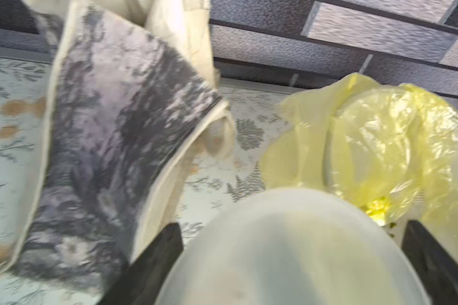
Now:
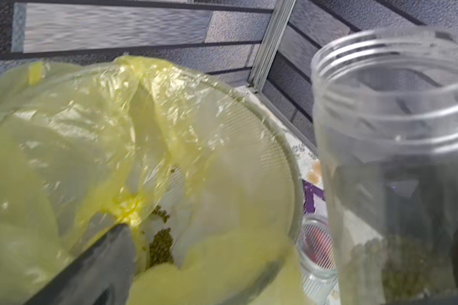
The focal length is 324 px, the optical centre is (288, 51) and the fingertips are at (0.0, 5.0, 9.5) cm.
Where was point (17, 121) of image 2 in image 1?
[345, 120]
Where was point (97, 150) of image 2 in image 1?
[385, 160]
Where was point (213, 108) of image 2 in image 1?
out of view
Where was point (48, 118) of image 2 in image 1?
[361, 124]
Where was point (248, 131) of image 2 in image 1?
out of view
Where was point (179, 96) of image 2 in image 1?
[447, 135]
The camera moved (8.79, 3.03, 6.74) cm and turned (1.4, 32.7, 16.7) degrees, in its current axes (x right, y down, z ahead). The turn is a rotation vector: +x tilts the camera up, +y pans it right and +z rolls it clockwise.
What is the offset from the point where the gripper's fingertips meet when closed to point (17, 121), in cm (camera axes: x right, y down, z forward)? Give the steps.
In image 1: (345, 120)
Lens distortion: small
With the camera's turn undone = (345, 120) rotated by (-1.4, -32.7, -16.7) degrees = (176, 140)
Shift in x = 176 - 17 = 159 px
Pixels from centre = 176 - 288 = -112 px
Depth = (focal length × move right - pixels from centre × move ahead) / shift = (324 × 8.79 - (-112) × 6.74) / 159 = (2847.96 - (-754.88)) / 159 = 3602.84 / 159 = 22.7 cm
Right of the camera ≈ -19.1 cm
Down from the camera ≈ 4.5 cm
From the fingertips = (right, down, depth) - fingertips = (-19.1, 4.5, 22.7) - (0.0, 5.0, 9.5) = (-19.1, -0.5, 13.2) cm
Would the fingertips close on that exact spot? no
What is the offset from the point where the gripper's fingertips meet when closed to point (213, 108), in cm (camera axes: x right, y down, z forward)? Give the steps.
In image 1: out of view, so can't triangulate
Estimated depth ≈ 34.7 cm
Right of the camera ≈ -8.0 cm
Down from the camera ≈ 5.7 cm
From the fingertips = (right, down, depth) - fingertips = (-8.0, 5.7, 34.7) - (0.0, 5.0, 9.5) = (-8.0, 0.7, 25.2) cm
Would the fingertips close on that exact spot? no
